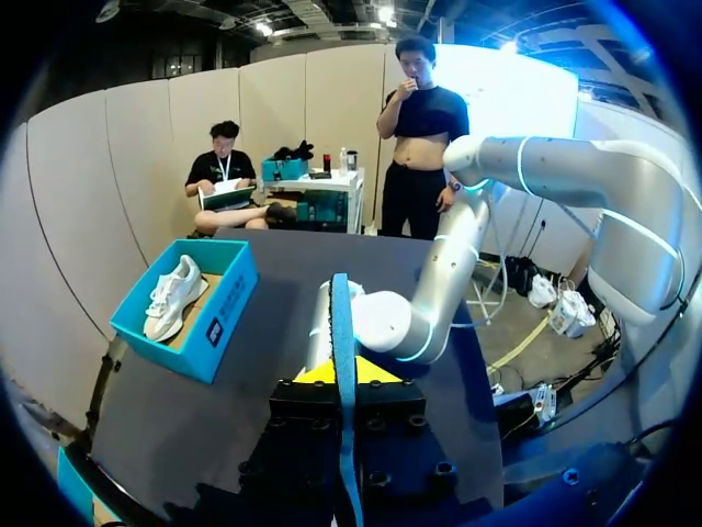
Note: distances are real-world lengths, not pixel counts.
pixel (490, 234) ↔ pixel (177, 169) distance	316 cm
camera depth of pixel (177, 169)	166 cm
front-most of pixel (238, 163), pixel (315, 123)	pixel (238, 163)
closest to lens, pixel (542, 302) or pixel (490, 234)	pixel (542, 302)
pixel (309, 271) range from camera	74 cm
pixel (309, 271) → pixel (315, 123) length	173 cm
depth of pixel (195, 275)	58 cm
